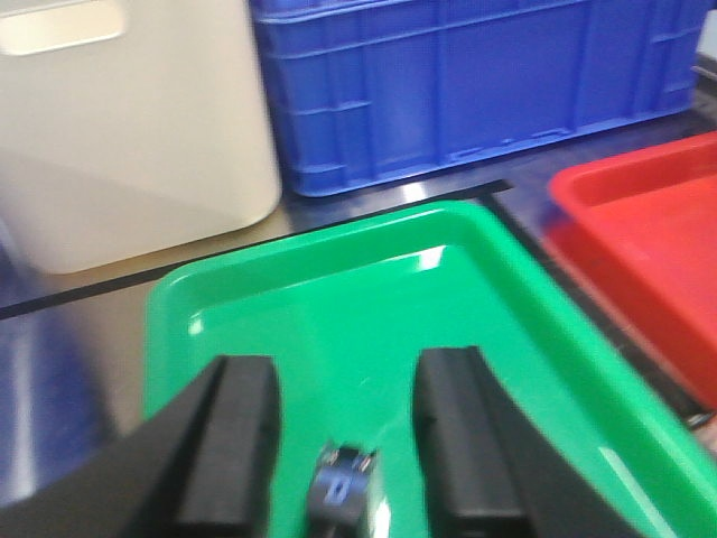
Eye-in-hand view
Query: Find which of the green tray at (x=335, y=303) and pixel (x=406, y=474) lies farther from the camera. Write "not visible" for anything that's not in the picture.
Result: The green tray at (x=335, y=303).
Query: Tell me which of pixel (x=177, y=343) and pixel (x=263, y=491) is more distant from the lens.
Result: Pixel (x=177, y=343).
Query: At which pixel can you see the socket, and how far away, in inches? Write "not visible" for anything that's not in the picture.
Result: not visible
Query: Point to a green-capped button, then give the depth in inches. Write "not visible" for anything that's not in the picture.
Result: not visible
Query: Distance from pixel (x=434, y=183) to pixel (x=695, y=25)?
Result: 11.1 inches.
